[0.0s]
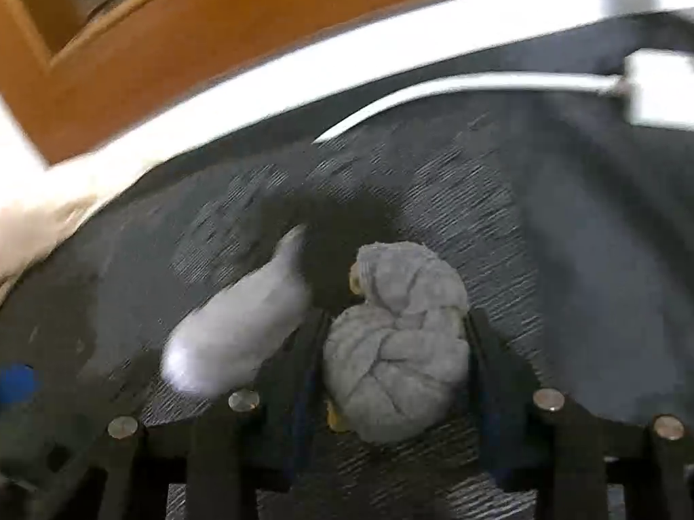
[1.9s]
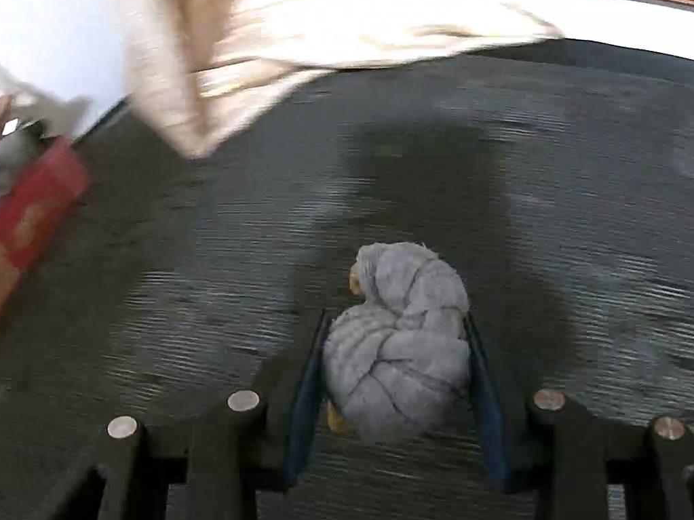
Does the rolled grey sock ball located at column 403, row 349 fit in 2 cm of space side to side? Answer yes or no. No.
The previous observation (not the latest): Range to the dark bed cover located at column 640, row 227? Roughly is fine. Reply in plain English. The range from the camera to the dark bed cover located at column 640, row 227 is 18 cm.
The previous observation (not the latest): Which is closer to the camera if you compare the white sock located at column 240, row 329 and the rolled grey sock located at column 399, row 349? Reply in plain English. Comparing the white sock located at column 240, row 329 and the rolled grey sock located at column 399, row 349, the smaller distance from the camera belongs to the rolled grey sock.
